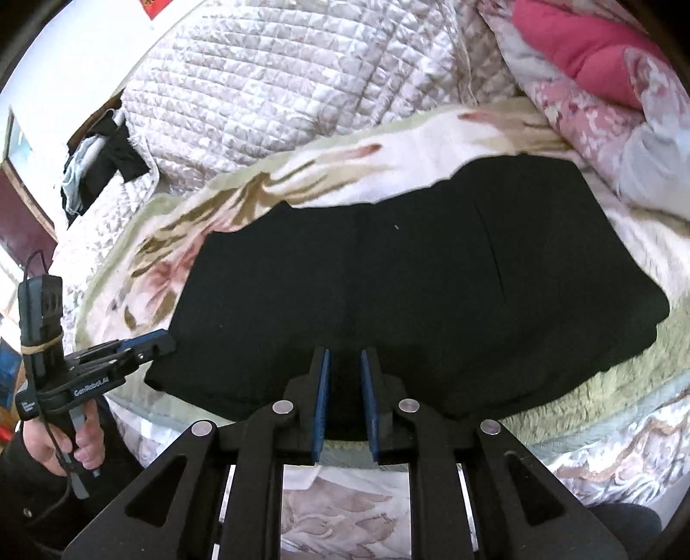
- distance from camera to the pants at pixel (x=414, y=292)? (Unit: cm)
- 15.1 cm.
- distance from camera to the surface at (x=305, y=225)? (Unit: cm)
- 24.7 cm.
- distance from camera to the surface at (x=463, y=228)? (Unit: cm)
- 15.7 cm.
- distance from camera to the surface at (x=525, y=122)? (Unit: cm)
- 25.2 cm.
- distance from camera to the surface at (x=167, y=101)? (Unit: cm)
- 42.1 cm.
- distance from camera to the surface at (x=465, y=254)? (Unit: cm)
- 14.6 cm.
